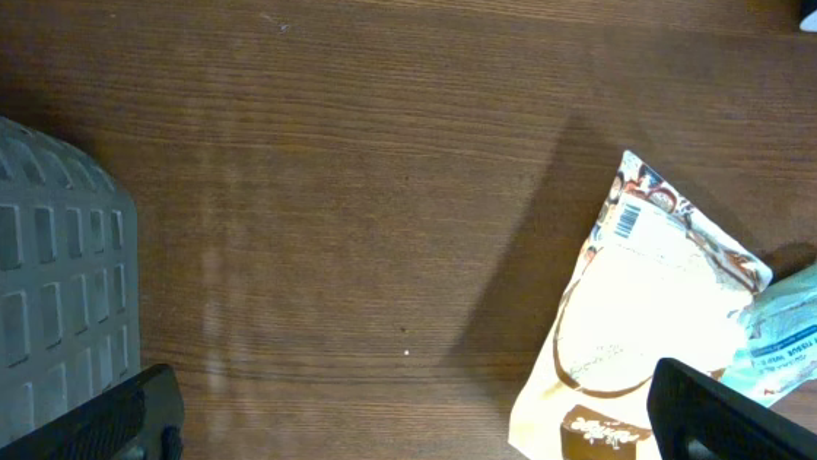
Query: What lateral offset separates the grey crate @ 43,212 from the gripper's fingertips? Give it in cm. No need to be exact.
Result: left by 17 cm
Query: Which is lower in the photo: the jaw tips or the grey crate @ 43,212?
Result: the jaw tips
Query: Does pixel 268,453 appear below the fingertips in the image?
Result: yes
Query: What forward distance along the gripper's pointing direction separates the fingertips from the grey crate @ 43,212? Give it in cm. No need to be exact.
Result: 12 cm
